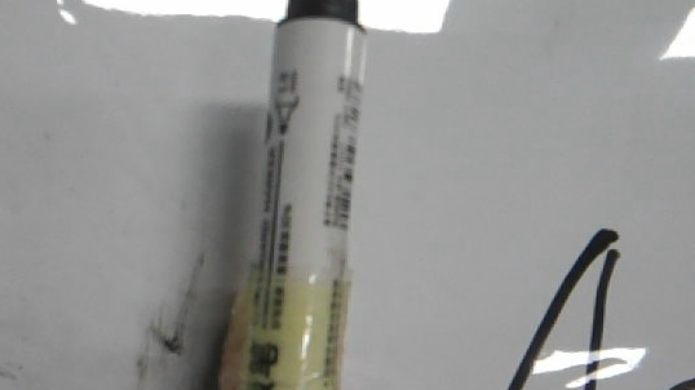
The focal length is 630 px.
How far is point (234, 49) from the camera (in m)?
0.14
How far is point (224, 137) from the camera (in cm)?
13.8
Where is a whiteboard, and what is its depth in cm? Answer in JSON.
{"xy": [65, 171], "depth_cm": 12.8}
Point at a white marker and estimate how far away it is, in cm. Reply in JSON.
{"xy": [283, 349], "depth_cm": 10.6}
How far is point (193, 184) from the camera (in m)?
0.14
